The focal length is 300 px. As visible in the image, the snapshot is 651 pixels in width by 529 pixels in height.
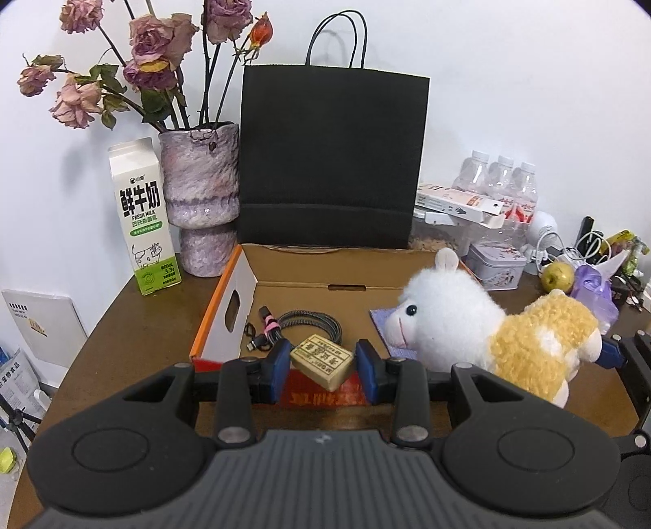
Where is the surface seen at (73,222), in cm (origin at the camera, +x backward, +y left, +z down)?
(-52.0, 58.4, -11.4)

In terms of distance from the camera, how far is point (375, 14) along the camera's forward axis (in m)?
0.369

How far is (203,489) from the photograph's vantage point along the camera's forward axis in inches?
1.59

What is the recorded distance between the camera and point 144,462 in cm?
4.3

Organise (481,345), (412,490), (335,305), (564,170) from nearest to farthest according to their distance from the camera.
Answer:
(412,490), (481,345), (335,305), (564,170)

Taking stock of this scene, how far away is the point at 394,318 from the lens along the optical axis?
168 millimetres

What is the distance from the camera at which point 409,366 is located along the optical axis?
98mm

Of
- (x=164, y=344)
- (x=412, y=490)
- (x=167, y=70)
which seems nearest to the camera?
(x=412, y=490)

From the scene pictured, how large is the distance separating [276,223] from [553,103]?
0.625 metres

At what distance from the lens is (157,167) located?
1.185ft

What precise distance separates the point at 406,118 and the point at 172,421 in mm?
414

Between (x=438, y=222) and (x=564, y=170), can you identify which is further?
(x=564, y=170)

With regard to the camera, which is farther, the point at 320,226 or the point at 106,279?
the point at 106,279

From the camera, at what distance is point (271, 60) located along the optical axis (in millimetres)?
408

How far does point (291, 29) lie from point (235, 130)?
20.9cm

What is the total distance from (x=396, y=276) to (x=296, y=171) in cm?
22.0

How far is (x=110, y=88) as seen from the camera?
0.980 feet

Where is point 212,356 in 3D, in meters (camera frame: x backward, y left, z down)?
(-0.273, 0.109, 0.082)

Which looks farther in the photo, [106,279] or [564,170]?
[106,279]

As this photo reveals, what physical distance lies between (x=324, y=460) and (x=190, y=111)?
1.822ft

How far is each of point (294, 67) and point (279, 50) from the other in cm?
11.8

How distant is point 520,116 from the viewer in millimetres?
456

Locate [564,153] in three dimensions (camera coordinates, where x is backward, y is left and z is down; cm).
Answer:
(-48.8, -54.0, -26.7)
